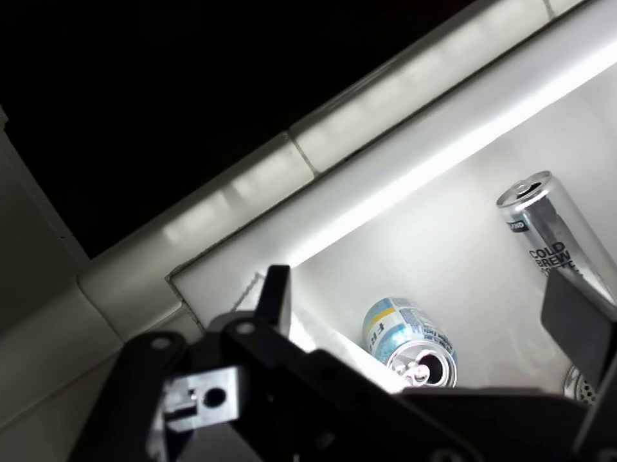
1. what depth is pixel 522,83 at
24.8 cm
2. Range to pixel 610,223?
44.5 cm
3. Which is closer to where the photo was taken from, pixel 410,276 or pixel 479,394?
pixel 479,394
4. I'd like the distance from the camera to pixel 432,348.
34.9 cm
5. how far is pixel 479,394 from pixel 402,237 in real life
37.0 cm
